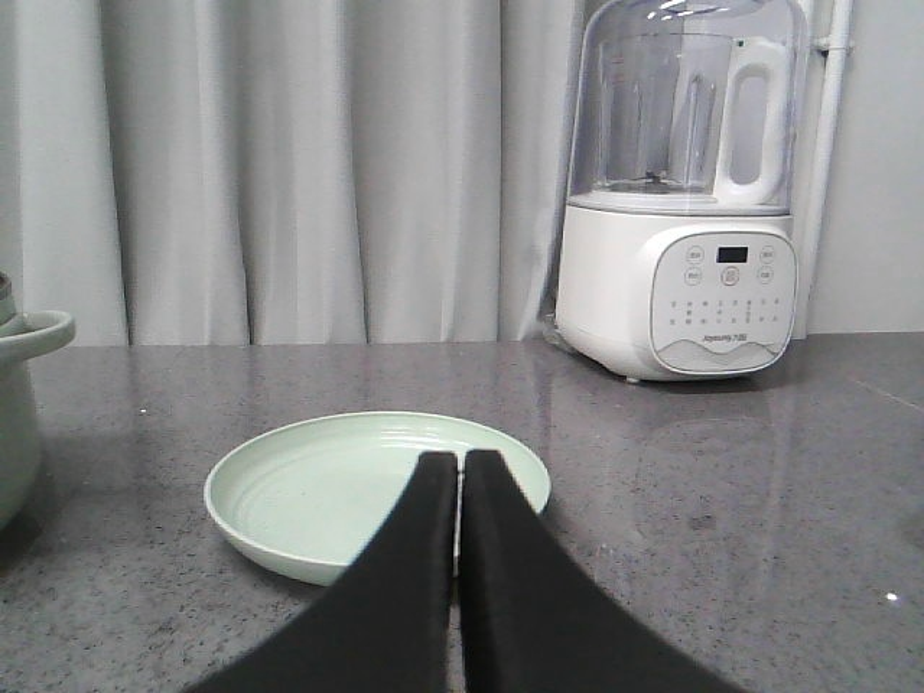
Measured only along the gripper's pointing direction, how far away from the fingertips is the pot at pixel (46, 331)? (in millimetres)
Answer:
The pot at pixel (46, 331) is 222 millimetres ahead.
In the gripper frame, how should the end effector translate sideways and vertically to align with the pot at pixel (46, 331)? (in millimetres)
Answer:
The sideways and vertical offset from the gripper's axis to the pot at pixel (46, 331) is 197 millimetres to the left and 56 millimetres down.
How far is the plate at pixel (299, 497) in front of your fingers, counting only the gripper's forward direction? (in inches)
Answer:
Estimated 10.7 inches.
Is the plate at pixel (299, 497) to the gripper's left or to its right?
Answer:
For the plate at pixel (299, 497), it's left.
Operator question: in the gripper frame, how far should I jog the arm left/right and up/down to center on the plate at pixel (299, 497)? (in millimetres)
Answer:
Move 98 millimetres to the left and 187 millimetres down.
